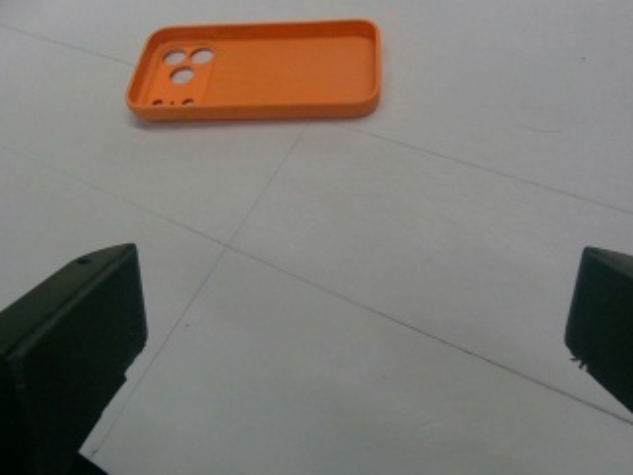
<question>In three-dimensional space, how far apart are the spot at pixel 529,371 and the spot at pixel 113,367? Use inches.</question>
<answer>6.3 inches</answer>
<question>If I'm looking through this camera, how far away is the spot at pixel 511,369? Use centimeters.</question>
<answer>17.5 centimeters</answer>
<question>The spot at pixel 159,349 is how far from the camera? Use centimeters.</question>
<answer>19.8 centimeters</answer>
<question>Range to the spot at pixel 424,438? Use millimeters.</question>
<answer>167 millimeters</answer>
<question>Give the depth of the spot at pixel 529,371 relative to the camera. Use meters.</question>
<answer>0.174 meters</answer>
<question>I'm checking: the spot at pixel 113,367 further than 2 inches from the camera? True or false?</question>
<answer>true</answer>
